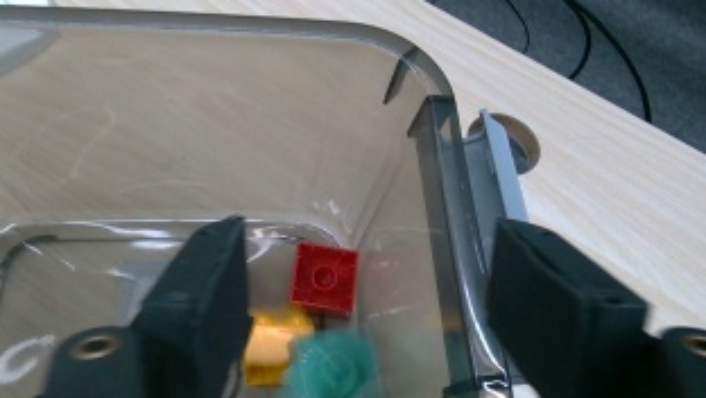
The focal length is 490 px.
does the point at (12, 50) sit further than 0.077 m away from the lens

Yes.

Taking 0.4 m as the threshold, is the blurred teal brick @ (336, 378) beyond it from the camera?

No.

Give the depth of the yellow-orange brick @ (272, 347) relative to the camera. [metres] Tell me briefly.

The yellow-orange brick @ (272, 347) has a depth from the camera of 0.22 m.

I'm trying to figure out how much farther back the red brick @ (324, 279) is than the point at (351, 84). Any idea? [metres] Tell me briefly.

The depth of the red brick @ (324, 279) exceeds that of the point at (351, 84) by 0.05 m.

